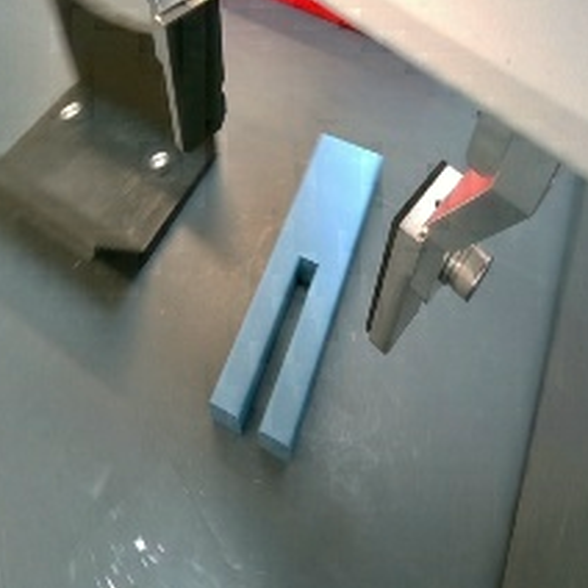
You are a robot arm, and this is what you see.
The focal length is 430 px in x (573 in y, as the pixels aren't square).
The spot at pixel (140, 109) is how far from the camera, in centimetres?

about 28 cm

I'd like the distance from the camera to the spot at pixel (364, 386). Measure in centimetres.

about 22 cm

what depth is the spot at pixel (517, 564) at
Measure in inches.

about 7 in

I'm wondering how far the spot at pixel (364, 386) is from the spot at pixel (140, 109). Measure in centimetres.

about 20 cm

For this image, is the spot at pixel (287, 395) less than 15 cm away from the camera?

no

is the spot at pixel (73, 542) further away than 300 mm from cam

no

